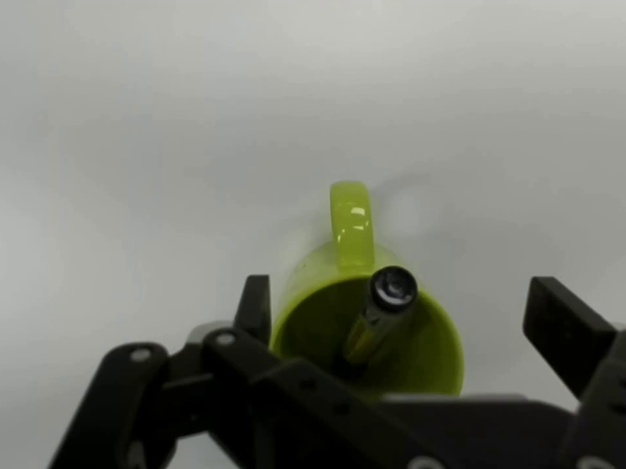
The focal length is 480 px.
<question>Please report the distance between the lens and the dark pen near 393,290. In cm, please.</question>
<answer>17.6 centimeters.</answer>
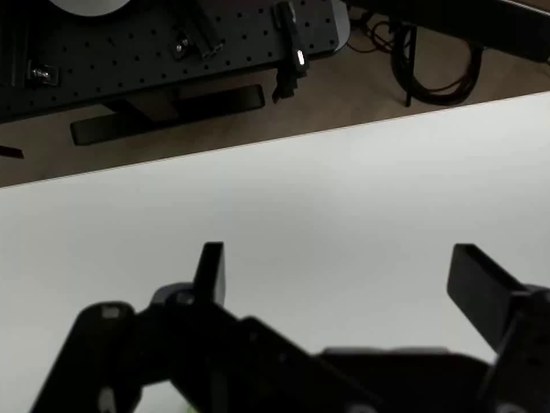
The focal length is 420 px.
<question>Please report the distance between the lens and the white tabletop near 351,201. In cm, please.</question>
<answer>65.8 centimeters.</answer>
